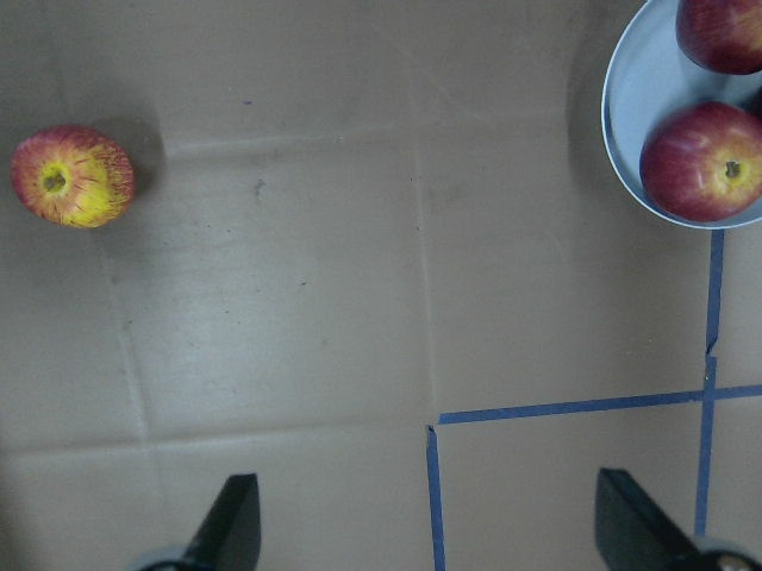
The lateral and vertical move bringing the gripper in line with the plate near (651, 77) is 18.1cm to the right and 18.6cm up.
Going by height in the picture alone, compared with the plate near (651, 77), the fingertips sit lower.
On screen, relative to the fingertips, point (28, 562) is lower.
